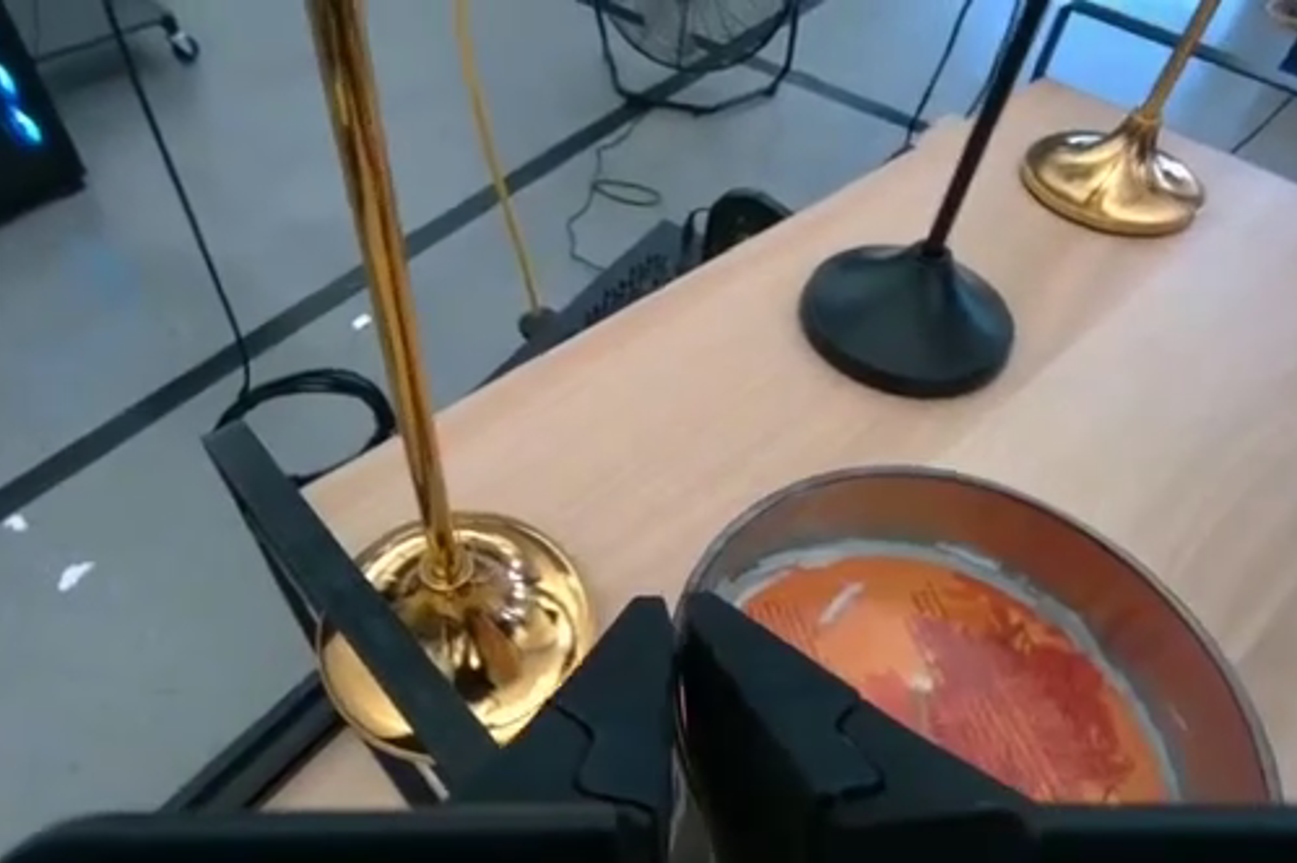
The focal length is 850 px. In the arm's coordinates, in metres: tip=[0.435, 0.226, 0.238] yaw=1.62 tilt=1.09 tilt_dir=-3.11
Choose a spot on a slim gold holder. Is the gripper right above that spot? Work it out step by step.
Slim gold holder: at (474, 575)
Spot straight below the gripper: (624, 850)
Offset right in the image ≈ -0.034 m
Offset up in the image ≈ 0.053 m
Image right, in the arm's axes = (cos(yaw), sin(yaw)) = (cos(1.62), sin(1.62)) = (-0.049, 0.999)
Image up, in the arm's axes = (-sin(yaw), cos(yaw)) = (-0.999, -0.049)
Move = offset right × image right + offset up × image up = -0.034 × (-0.049, 0.999) + 0.053 × (-0.999, -0.049) = (-0.051, -0.037) m
New position = tip + move = (0.435, 0.226) + (-0.051, -0.037) = (0.384, 0.189) m
Distance to move = √((-0.051)² + (-0.037)²) = 0.063 m
Lined up (within 0.02 m)? 0.063 ≥ 0.02, so no
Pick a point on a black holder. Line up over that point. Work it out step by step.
Black holder: at (908, 323)
Spot straight below the gripper: (624, 850)
Offset right in the image ≈ 0.089 m
Offset up in the image ≈ 0.148 m
Image right, in the arm's axes = (cos(yaw), sin(yaw)) = (cos(1.62), sin(1.62)) = (-0.049, 0.999)
Image up, in the arm's axes = (-sin(yaw), cos(yaw)) = (-0.999, -0.049)
Move = offset right × image right + offset up × image up = 0.089 × (-0.049, 0.999) + 0.148 × (-0.999, -0.049) = (-0.152, 0.082) m
New position = tip + move = (0.435, 0.226) + (-0.152, 0.082) = (0.283, 0.308) m
Distance to move = √((-0.152)² + 0.082²) = 0.173 m
Lined up before the move (within 0.02 m)? 0.173 ≥ 0.02, so no
